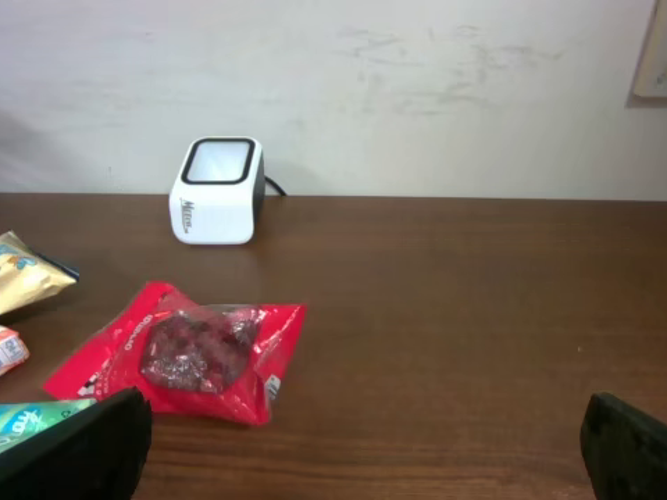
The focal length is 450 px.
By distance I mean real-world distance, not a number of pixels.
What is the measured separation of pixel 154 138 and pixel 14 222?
0.196m

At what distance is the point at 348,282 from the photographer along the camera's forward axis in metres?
0.440

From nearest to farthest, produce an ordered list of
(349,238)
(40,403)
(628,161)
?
(40,403) → (349,238) → (628,161)

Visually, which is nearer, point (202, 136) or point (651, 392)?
point (651, 392)

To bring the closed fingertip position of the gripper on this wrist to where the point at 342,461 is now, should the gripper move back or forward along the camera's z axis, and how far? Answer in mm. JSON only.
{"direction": "forward", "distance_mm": 177}

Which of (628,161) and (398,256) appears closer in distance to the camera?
(398,256)

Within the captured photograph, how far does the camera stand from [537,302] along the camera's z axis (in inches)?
15.88

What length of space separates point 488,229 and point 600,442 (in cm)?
47.0

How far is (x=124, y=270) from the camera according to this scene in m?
0.473

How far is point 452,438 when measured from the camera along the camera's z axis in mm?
281

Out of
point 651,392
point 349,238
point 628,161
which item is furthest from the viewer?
point 628,161

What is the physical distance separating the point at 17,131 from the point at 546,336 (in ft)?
2.251

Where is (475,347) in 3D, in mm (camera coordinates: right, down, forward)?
(114, 78, 354)

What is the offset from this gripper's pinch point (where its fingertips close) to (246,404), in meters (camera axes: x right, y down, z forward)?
(-0.059, 0.060, 0.183)

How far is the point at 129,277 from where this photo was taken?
46.2cm

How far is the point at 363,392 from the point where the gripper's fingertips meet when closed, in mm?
233

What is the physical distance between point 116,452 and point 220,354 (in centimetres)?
21.6

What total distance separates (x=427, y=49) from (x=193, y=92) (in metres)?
0.291

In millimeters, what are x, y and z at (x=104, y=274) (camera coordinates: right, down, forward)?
(-228, 24, 466)

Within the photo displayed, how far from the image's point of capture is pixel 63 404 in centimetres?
28.3

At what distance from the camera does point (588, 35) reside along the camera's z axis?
0.497 m

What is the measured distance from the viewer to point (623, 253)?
0.474 metres

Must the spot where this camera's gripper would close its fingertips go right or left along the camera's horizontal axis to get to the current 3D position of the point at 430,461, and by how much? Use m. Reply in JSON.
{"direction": "right", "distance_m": 0.052}

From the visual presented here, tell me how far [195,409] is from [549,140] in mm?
518

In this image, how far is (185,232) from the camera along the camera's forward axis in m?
0.504

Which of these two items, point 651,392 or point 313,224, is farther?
point 313,224

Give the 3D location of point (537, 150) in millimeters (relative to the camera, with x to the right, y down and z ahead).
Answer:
(267, -130, 573)
